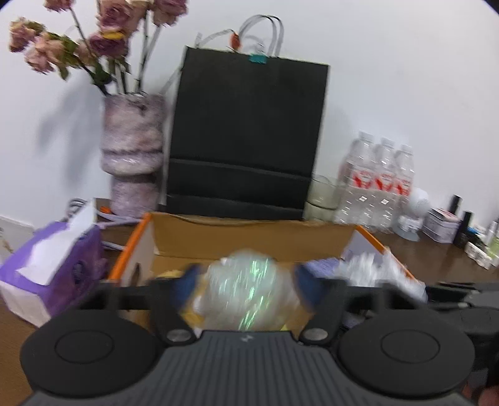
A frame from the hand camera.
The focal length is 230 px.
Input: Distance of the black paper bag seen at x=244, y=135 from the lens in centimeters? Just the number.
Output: 37.1
